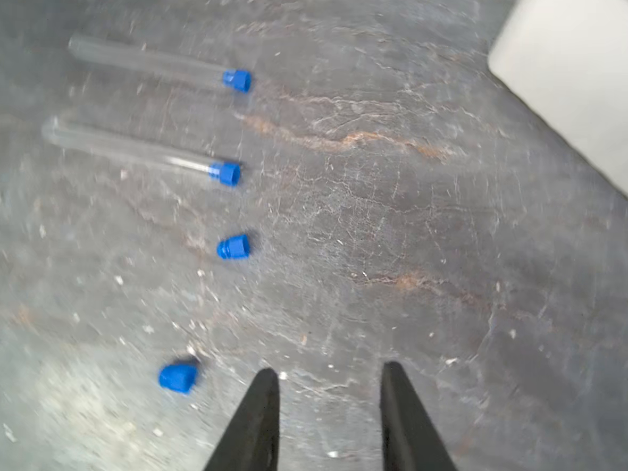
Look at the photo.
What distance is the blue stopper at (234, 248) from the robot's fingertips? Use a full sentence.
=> Right now, the blue stopper at (234, 248) is 170 millimetres from the gripper tips.
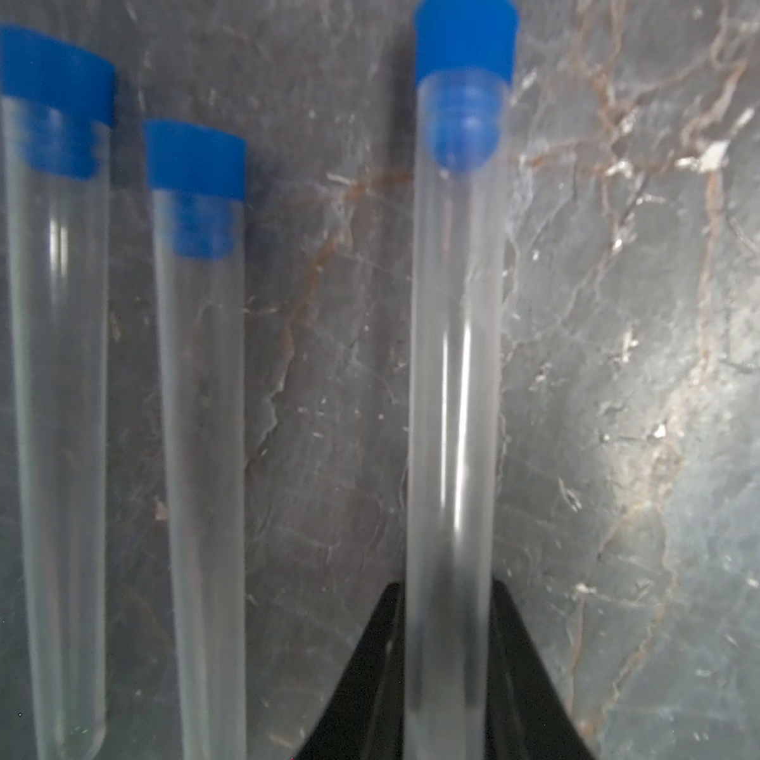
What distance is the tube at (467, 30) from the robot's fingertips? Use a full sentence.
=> Right now, the tube at (467, 30) is 104 millimetres from the gripper tips.
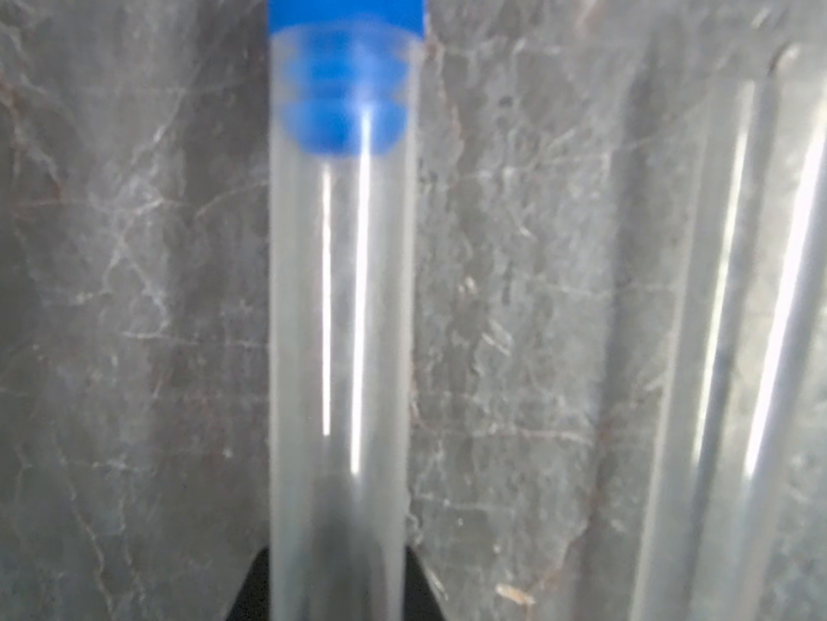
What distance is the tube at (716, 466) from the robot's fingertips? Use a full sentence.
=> Right now, the tube at (716, 466) is 61 millimetres from the gripper tips.
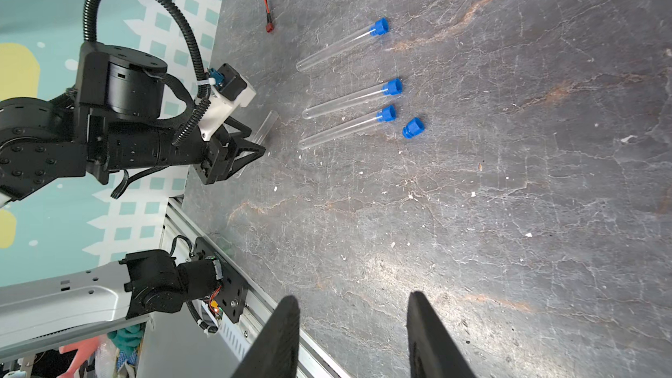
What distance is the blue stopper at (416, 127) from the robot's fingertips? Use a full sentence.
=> Right now, the blue stopper at (416, 127) is 225 millimetres from the gripper tips.
